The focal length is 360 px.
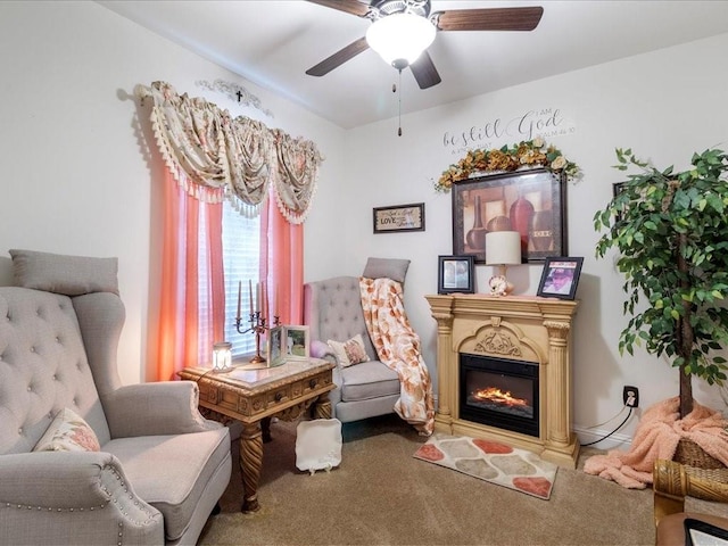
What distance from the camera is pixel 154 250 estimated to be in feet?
7.06

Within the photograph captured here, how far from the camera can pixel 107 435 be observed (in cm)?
164

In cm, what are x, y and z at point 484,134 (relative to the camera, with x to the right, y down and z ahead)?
(99, -114, 294)

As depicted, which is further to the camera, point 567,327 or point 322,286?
point 322,286

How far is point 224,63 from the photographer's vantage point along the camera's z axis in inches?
97.7

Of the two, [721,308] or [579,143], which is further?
[579,143]

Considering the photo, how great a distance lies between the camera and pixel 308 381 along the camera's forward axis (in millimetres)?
2215

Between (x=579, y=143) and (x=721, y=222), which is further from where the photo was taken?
(x=579, y=143)

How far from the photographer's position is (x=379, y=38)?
1.47 meters

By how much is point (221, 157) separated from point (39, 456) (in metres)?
1.78

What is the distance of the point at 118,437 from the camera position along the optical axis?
1.68 metres

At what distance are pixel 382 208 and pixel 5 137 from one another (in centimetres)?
257

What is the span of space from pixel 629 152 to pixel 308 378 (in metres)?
2.31

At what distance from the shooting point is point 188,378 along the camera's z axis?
82.6 inches

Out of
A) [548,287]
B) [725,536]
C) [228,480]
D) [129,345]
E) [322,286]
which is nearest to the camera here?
[725,536]

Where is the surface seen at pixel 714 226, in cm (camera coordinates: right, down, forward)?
(177, -23, 180)

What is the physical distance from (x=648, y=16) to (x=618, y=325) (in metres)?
1.86

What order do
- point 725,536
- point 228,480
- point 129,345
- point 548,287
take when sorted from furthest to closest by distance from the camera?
point 548,287 → point 129,345 → point 228,480 → point 725,536

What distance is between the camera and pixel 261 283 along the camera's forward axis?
8.18ft

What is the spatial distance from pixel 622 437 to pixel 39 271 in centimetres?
353

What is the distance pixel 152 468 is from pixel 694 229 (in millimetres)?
2740

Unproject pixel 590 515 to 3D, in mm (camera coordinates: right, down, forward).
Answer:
(1153, 1234, 1813)

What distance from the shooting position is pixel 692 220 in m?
1.81
